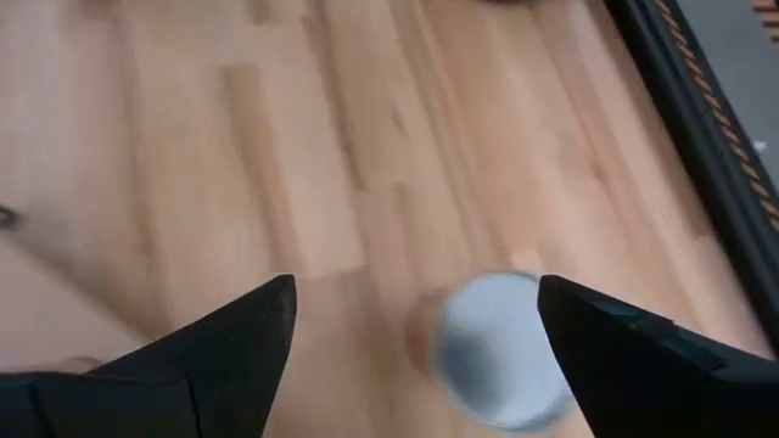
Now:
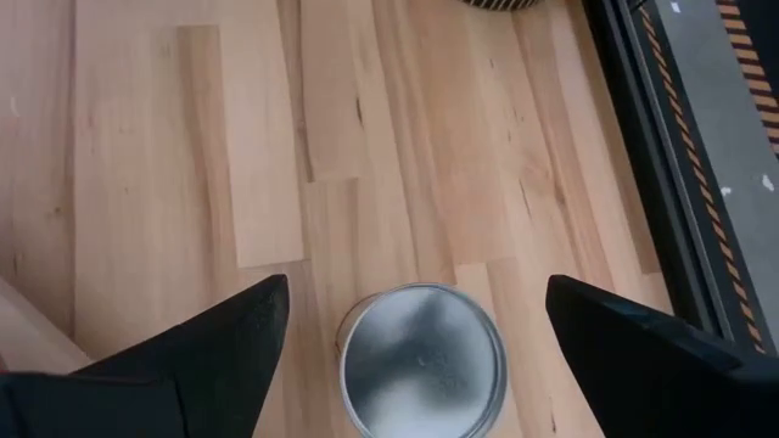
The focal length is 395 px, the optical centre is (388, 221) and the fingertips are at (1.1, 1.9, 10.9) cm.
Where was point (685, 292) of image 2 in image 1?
[741, 248]
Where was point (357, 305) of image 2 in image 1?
[421, 302]
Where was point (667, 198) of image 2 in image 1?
[706, 160]
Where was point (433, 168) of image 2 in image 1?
[474, 165]
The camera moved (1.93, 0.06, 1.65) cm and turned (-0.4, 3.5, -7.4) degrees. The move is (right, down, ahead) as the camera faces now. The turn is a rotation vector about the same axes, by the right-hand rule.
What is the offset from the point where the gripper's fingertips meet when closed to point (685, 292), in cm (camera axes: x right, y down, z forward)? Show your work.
Same point in image 1: (741, 248)
Lens distortion: small
Corrected for the turn = (741, 248) rotated by (0.4, -3.5, 7.4) degrees = (694, 285)
Parallax in x = 694 - 685 = 9 px, too small to triangulate
Estimated depth ≈ 27.9 cm
Right of the camera ≈ 21.3 cm
Down from the camera ≈ 5.1 cm
From the fingertips = (right, down, depth) - fingertips = (21.3, 5.1, 27.9) - (1.1, 1.9, 10.9) = (20.2, 3.2, 17.0) cm
Between the fingers? no
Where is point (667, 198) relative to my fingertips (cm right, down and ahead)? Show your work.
Same point in image 1: (706, 160)
Lens distortion: small
Corrected for the turn = (706, 160) rotated by (0.4, -3.5, 7.4) degrees = (673, 198)
Parallax in x = 673 - 667 = 6 px, too small to triangulate
Estimated depth ≈ 28.8 cm
Right of the camera ≈ 20.6 cm
Down from the camera ≈ -1.7 cm
From the fingertips = (right, down, depth) - fingertips = (20.6, -1.7, 28.8) - (1.1, 1.9, 10.9) = (19.5, -3.6, 17.9) cm
Between the fingers? no
